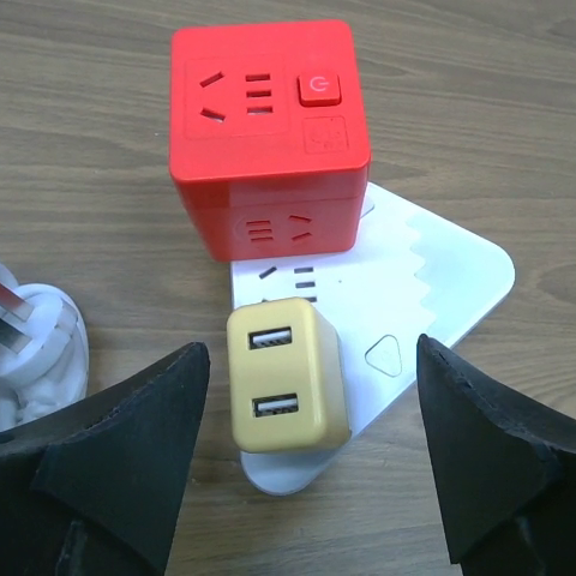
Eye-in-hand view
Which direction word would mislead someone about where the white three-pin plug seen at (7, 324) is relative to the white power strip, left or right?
right
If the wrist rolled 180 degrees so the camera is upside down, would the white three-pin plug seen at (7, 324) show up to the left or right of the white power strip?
right
